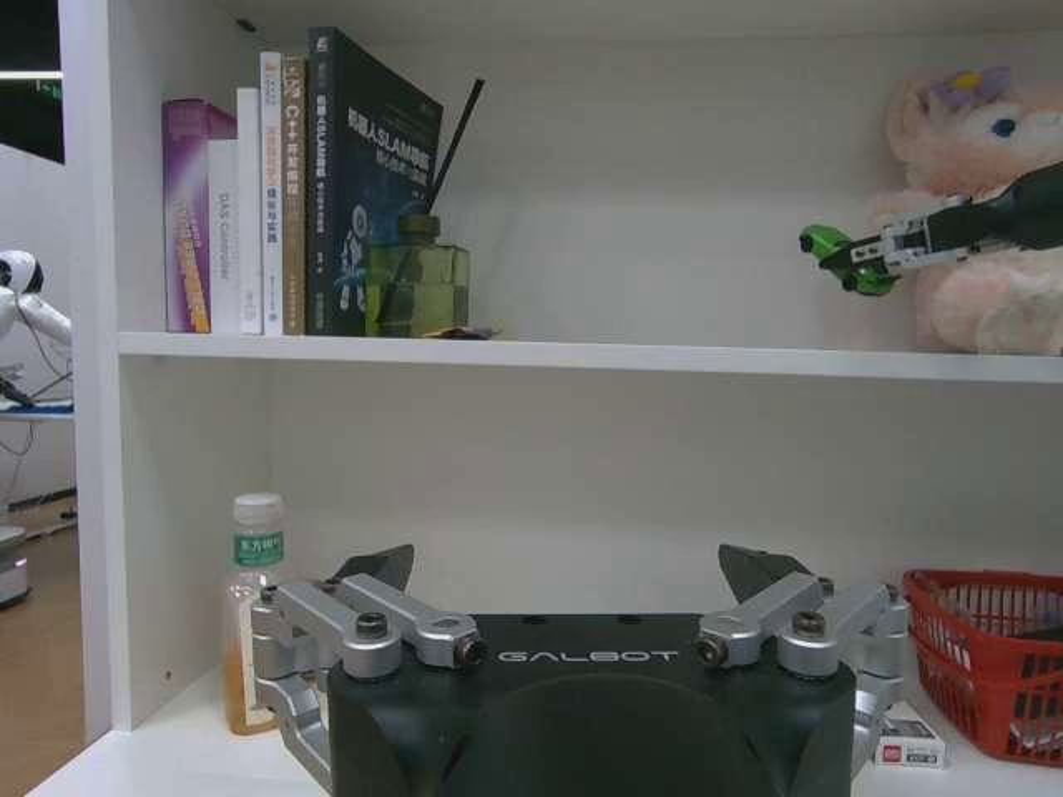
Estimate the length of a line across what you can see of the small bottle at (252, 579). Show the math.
True span ≈ 20.7 cm
Opposite edges: (245, 734), (257, 494)
Apparent span = sqrt((257 - 245)^2 + (734 - 494)^2) = 240 px
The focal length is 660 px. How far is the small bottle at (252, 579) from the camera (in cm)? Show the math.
Depth = focal length * true span / apparent span = 660 * 20.7 / 240 = 56.9 cm
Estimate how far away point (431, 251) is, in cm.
60.3
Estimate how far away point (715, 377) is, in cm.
71.1
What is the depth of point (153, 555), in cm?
58.2
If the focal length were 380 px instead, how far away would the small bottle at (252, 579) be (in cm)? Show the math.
Depth = focal length * true span / apparent span = 380 * 20.7 / 240 = 32.8 cm
